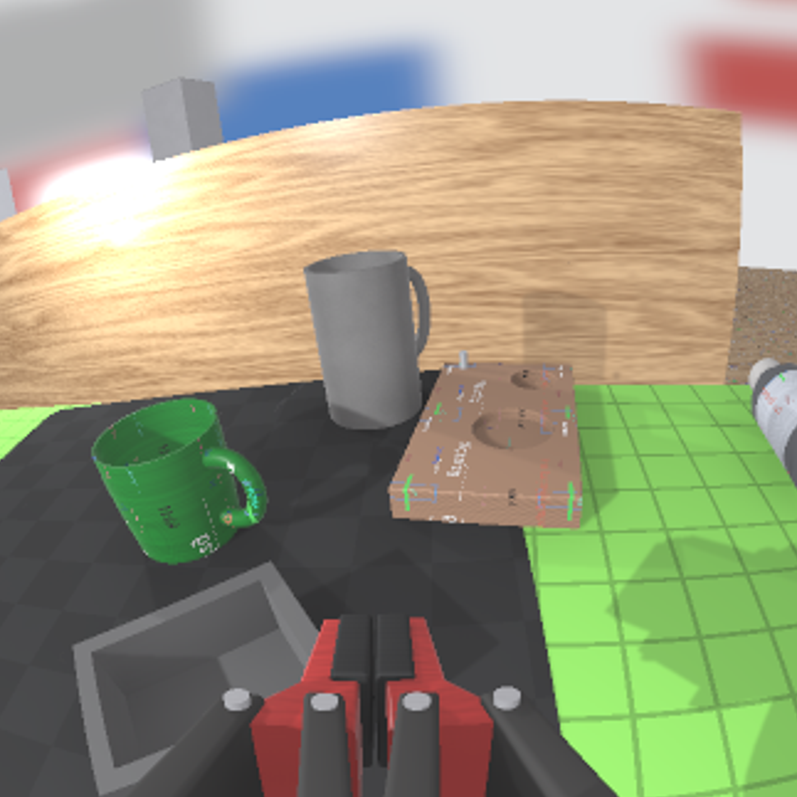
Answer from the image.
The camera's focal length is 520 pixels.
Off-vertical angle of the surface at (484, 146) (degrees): 0°
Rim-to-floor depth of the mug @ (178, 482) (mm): 61 millimeters
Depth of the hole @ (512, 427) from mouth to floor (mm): 7 millimeters
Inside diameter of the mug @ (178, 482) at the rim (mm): 71 millimeters
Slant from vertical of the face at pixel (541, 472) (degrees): 90°
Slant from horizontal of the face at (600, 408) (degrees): 0°
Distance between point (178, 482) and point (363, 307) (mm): 160 millimeters
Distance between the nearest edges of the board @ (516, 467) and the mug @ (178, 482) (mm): 63 millimeters
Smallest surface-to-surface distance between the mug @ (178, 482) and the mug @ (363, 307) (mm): 98 millimeters
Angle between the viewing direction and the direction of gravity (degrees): 64°
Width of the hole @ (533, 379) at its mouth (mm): 34 millimeters
